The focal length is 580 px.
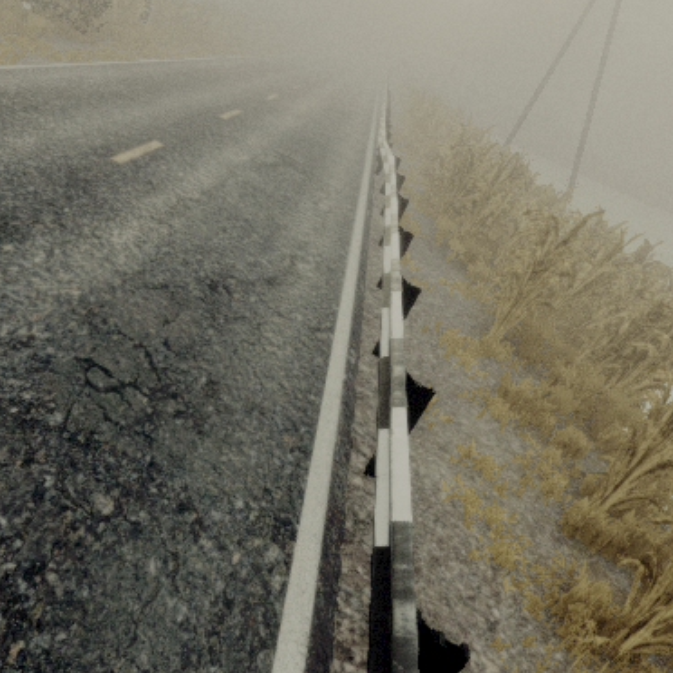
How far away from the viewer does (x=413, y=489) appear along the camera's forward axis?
16.2 ft

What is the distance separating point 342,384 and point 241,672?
293 centimetres

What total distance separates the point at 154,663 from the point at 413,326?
18.6 ft

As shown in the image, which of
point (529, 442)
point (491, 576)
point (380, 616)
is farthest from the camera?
point (529, 442)

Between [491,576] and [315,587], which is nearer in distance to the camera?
[315,587]

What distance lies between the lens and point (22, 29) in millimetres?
12907

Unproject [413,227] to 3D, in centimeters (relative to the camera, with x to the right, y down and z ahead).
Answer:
(146, -223, 1184)

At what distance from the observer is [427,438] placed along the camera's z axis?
224 inches

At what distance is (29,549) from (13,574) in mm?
147

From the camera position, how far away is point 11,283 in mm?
4258

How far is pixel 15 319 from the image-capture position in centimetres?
394

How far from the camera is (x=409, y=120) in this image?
81.5 ft

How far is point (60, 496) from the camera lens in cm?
303

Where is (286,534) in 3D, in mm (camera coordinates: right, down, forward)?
(-335, 1207, 3694)

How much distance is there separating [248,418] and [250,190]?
5.50 metres

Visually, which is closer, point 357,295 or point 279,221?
point 357,295

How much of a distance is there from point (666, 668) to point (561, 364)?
395 centimetres

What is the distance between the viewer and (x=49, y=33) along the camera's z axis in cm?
1410

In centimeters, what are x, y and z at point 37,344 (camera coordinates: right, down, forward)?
(-213, 6, 384)

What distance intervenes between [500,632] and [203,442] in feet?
7.38

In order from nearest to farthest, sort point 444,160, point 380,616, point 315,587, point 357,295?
point 380,616 < point 315,587 < point 357,295 < point 444,160

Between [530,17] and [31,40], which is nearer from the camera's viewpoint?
[31,40]

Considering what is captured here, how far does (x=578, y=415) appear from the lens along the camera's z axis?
7.63 m
